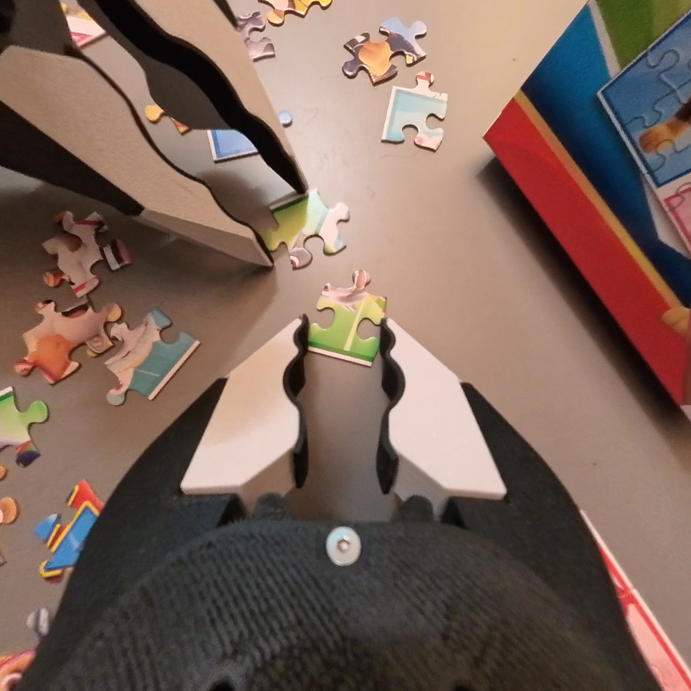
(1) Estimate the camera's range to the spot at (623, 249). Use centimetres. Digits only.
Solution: 12.7
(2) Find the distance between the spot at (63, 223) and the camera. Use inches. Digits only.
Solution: 6.5
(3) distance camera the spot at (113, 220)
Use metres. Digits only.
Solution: 0.164
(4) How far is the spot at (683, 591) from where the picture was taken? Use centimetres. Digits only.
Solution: 13.7
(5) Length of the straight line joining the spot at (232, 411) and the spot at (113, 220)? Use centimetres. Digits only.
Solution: 15.8
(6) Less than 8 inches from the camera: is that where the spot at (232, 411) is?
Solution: Yes
